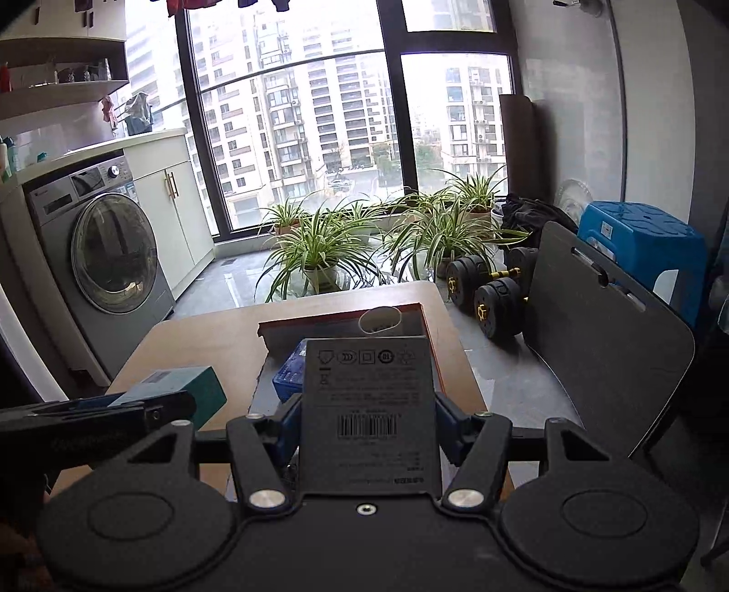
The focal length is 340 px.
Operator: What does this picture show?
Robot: A robotic gripper is holding a box with printed symbols over a table in a home with large windows.
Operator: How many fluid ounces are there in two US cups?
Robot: Two US cups hold 16 US fluid ounces.
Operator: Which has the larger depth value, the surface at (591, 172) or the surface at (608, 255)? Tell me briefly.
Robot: The surface at (591, 172) is the farther one.
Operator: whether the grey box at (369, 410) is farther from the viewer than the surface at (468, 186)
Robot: no
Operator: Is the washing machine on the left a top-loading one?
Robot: No, it is a front-loading machine with a round door.
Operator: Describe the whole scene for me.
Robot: A dark gripper holds a grey box with a barcode above a light wooden table, where an open box and a teal box also sit. Behind it is a bright room with leafy green potted plants in front of large windows that look out on tall apartment buildings. A washing machine stands on the left, and dumbbells, a dark folded panel and a blue plastic stool are on the right.
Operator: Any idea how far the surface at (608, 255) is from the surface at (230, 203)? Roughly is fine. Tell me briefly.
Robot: Close to 202cm.
